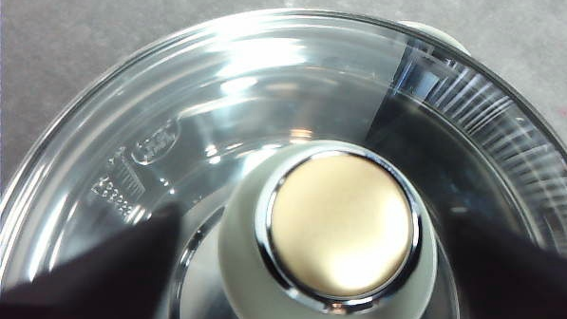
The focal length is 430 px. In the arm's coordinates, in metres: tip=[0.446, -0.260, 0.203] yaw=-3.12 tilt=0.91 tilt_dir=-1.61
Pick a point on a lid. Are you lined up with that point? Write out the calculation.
Lid: at (172, 129)
Going straight down, the gripper lands at: (310, 213)
Offset right in the image ≈ -0.060 m
Offset up in the image ≈ 0.055 m
Image right, in the arm's axes = (cos(yaw), sin(yaw)) = (cos(-3.12), sin(-3.12)) = (-1.000, -0.022)
Image up, in the arm's axes = (-sin(yaw), cos(yaw)) = (0.022, -1.000)
Move = offset right · image right + offset up · image up = -0.060 · (-1.000, -0.022) + 0.055 · (0.022, -1.000) = (0.061, -0.054) m
Goal = tip + move = (0.446, -0.260) + (0.061, -0.054) = (0.507, -0.314) m
Distance to move = √(0.061² + (-0.054)²) = 0.081 m
Lined up (within 0.02 m)? 0.081 ≥ 0.02, so no
